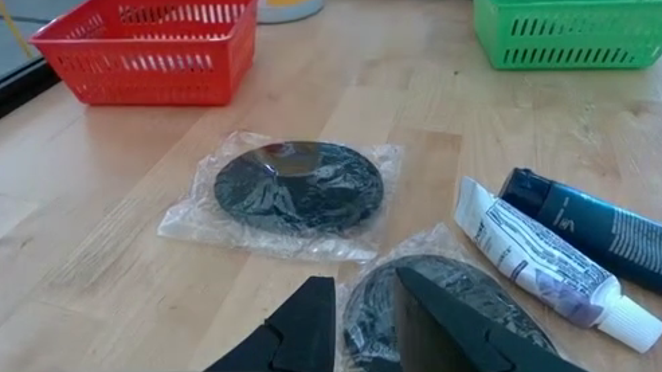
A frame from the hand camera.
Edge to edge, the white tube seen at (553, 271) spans 1 inch.
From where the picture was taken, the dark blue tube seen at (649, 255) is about 8 inches away.
